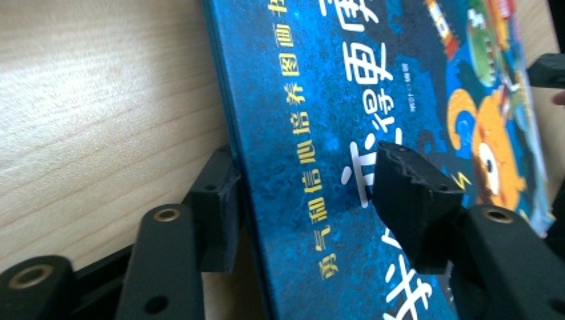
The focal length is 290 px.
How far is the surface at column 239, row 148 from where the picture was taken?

The surface at column 239, row 148 has a depth from the camera of 0.084 m.

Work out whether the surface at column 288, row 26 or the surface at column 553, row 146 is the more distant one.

Given the surface at column 288, row 26 and the surface at column 553, row 146, the farther one from the lens is the surface at column 553, row 146.

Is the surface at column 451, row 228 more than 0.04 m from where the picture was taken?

yes

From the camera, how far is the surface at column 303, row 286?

The depth of the surface at column 303, row 286 is 0.088 m.

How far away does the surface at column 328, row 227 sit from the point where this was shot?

The depth of the surface at column 328, row 227 is 0.096 m.

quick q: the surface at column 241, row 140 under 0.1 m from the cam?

yes

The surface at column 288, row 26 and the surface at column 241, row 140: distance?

The surface at column 288, row 26 and the surface at column 241, row 140 sit about 0.044 m from each other.

